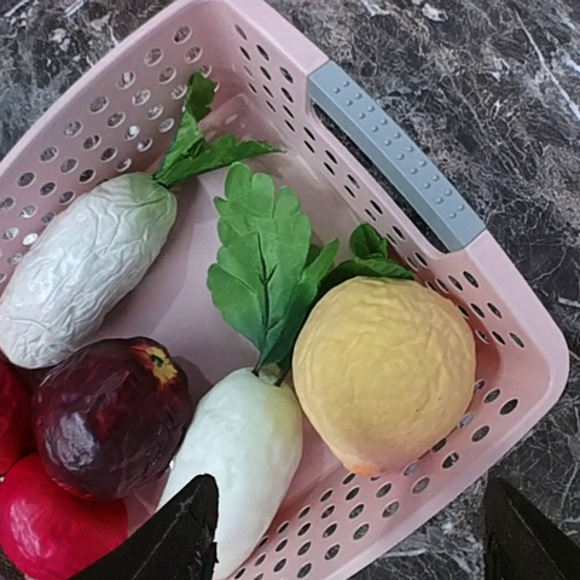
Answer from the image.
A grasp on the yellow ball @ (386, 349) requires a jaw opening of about 7.0 cm.
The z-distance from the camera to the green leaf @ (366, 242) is 20.3 cm.
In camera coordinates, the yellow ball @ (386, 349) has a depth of 13.9 cm.
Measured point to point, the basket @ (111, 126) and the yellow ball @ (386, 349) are 15.0 cm apart.
